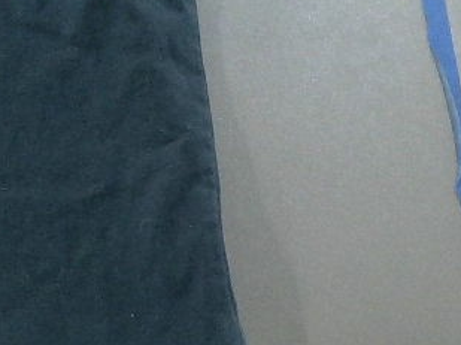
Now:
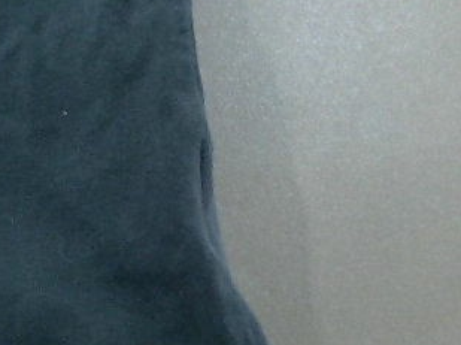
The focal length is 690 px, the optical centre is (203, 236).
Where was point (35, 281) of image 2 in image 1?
out of view
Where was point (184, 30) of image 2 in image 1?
[217, 252]
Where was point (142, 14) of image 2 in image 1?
[184, 234]
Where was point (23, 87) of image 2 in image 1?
[98, 294]
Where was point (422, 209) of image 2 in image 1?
out of view
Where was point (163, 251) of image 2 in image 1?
out of view
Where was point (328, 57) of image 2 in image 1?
[331, 249]
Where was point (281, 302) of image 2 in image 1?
out of view
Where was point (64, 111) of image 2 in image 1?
[132, 316]
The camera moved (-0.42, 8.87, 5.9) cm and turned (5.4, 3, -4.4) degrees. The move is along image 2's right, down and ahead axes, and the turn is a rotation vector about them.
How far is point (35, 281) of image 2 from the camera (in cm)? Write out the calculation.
Match in image 1: out of view, so can't triangulate
Depth by eye ≈ 18.2 cm
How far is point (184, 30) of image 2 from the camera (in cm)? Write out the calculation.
Match in image 1: (217, 252)
Lens distortion: small
Without the rotation = (217, 252) rotated by (-5.4, -3, 4.4) degrees = (177, 317)
Parallax in y = 317 − 30 = 287 px
Pixels from centre = 317 − 236 = 81 px
Depth = (focal length × move down − pixels from centre × move ahead) / parallax = (690 × 8.87 − 81 × 5.9) / 287 = (6120.3 − 477.9) / 287 = 5642.4 / 287 = 19.7 cm
